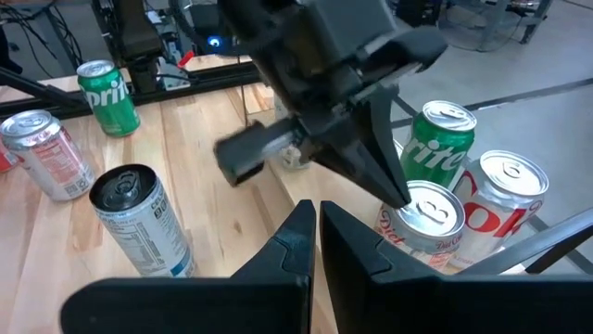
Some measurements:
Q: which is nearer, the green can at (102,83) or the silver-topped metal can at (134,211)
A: the silver-topped metal can
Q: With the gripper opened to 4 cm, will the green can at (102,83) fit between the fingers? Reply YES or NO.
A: NO
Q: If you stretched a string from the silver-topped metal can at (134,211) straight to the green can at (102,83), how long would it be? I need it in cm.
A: 33.7 cm
